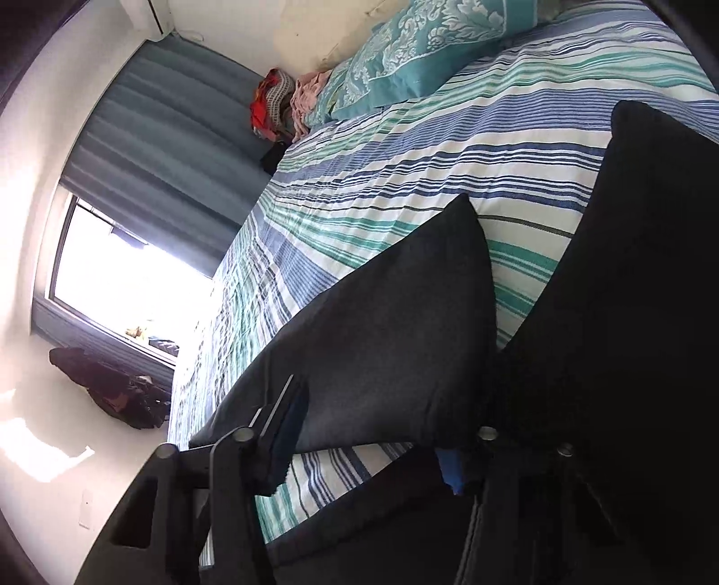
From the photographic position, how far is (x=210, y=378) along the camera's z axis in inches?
20.78

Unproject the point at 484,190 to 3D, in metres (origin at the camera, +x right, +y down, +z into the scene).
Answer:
(0.072, -0.071, 0.142)

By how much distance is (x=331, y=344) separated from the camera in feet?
0.608

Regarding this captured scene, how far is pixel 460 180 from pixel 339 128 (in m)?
0.544

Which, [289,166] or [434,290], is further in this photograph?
[289,166]

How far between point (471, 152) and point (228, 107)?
2.373 metres

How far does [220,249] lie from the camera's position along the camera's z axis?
202.4cm

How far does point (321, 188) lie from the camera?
0.472m

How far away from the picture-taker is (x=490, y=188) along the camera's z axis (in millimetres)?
139

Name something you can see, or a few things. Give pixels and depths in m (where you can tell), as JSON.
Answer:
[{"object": "window", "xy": [130, 293]}, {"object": "teal pillow", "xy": [418, 54]}, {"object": "pant leg", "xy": [396, 342], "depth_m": 0.146}]

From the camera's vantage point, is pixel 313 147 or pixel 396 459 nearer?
pixel 396 459

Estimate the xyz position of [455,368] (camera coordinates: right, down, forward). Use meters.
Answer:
(0.039, 0.024, 0.109)

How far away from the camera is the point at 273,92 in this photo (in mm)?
1403

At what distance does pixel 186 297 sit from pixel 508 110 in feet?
10.615

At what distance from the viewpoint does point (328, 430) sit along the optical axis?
6.10 inches

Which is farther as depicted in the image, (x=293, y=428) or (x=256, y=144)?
(x=256, y=144)

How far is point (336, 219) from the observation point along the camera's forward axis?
33.3 cm

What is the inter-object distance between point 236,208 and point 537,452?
2.240 meters
